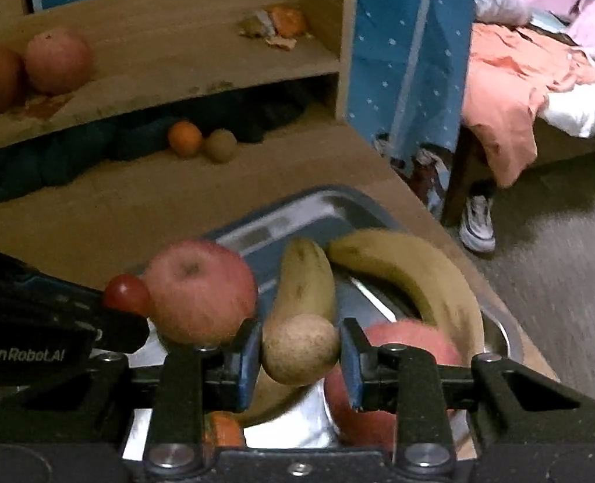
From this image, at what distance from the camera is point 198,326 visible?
230 mm

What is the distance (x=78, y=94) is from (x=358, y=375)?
0.368m

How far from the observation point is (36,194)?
356mm

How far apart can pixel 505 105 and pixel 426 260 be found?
99.7 centimetres

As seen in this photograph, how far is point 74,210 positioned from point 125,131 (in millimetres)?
87

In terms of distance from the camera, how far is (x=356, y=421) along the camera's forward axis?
19.4cm

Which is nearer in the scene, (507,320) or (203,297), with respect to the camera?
(203,297)

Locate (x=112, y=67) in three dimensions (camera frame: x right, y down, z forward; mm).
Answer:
(-185, -171, 381)

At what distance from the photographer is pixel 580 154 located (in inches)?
56.14

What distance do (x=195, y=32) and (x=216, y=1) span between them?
41 mm

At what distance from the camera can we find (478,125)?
41.83 inches

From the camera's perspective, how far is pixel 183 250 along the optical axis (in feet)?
0.803

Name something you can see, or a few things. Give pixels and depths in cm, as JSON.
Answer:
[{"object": "kiwi", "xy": [300, 350], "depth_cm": 13.4}, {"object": "shelf", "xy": [179, 57], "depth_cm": 39.3}]

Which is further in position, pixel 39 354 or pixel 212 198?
pixel 212 198

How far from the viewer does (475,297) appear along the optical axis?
275mm

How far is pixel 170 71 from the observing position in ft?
1.231

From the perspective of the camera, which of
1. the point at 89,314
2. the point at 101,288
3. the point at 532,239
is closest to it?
the point at 89,314

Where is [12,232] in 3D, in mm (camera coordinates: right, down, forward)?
(-250, -5, 324)
